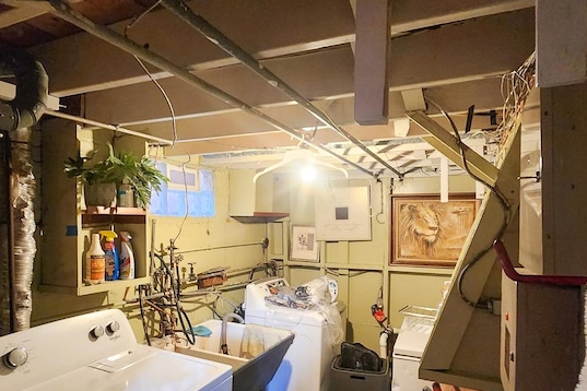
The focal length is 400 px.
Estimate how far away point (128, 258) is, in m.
2.230
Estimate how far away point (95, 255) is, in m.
2.061
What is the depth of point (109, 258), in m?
2.174
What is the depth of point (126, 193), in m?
2.135
